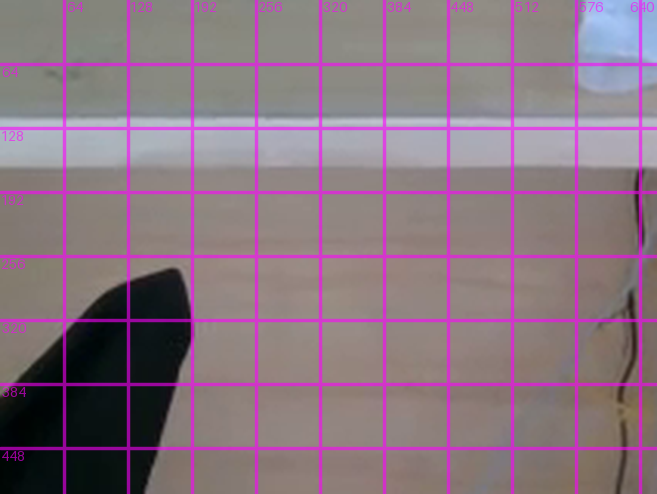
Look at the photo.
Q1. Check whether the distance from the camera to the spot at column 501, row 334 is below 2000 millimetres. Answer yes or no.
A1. yes

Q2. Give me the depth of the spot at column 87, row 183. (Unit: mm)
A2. 953

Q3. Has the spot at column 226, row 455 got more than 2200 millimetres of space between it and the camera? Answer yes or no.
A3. no

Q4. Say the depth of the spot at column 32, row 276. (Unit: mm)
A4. 1028

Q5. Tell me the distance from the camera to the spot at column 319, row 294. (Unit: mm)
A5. 999

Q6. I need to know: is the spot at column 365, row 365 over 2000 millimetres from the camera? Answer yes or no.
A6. no

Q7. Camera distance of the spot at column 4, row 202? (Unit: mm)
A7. 979

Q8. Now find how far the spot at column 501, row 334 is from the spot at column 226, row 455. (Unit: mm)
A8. 360

